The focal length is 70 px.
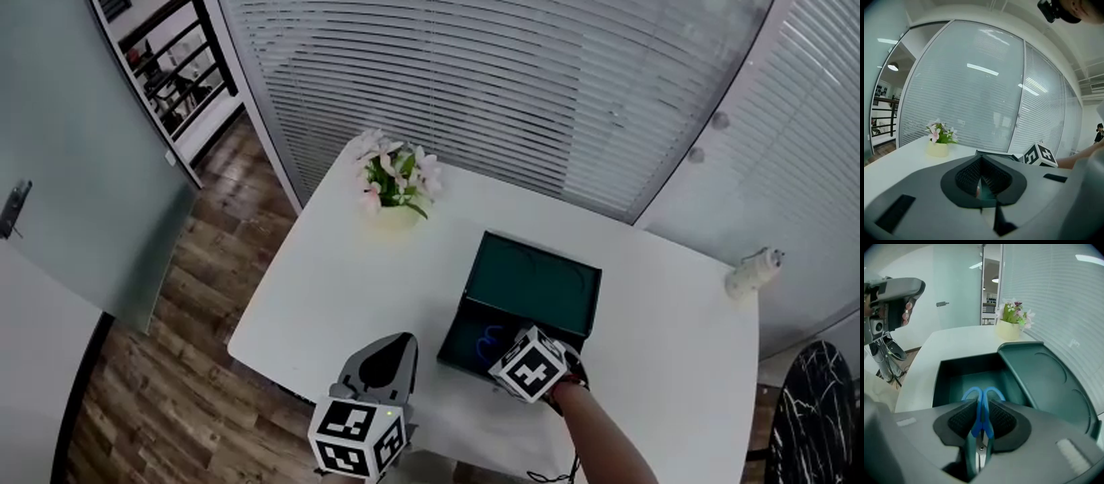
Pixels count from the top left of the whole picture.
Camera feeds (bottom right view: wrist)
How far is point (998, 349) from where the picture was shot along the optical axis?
5.37 inches

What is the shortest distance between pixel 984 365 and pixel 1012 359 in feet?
0.210

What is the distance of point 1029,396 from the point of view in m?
0.083

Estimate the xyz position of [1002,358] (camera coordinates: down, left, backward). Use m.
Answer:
(-0.010, -0.035, -0.130)

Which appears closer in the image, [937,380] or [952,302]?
[937,380]

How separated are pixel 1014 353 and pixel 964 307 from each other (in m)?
1.681

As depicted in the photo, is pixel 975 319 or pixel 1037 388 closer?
pixel 1037 388

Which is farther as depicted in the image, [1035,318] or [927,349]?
[1035,318]

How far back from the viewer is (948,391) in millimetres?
139

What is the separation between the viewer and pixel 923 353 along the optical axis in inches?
9.46

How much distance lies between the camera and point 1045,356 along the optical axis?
0.135 meters

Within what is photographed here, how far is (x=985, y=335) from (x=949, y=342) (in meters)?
0.191

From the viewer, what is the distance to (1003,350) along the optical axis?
139 mm

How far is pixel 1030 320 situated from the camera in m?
0.247

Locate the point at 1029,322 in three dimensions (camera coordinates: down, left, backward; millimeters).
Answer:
(-182, -197, -251)

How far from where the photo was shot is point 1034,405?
0.074 metres

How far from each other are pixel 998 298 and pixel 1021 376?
3.014 feet
